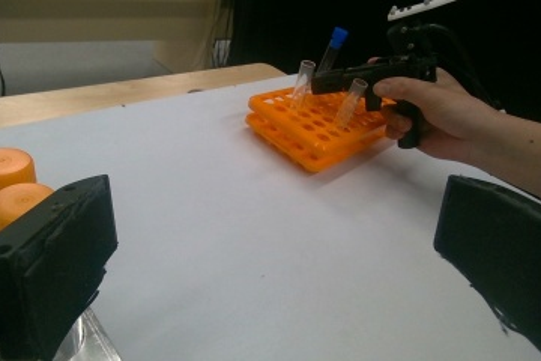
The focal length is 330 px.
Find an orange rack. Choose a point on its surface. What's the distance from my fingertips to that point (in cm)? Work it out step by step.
Where the fingertips would meet: pixel (269, 186), depth: about 11.2 cm
Orange rack: pixel (302, 131), depth: about 36.9 cm
Forward = object depth - fingertip depth = 36.9 - 11.2 = 25.7 cm
Right of the fingertips: about 6.1 cm
Down from the fingertips: about -5.7 cm
Total distance = sqrt(forward^2 + right^2 + down^2) = sqrt(25.7^2 + 6.1^2 + (-5.7)^2) = 27.0 cm
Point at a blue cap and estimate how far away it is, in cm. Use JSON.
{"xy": [338, 36], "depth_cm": 39.1}
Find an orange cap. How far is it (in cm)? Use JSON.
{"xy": [0, 167], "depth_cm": 11.9}
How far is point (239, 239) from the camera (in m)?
0.288
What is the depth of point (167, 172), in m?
0.337
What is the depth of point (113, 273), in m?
0.237
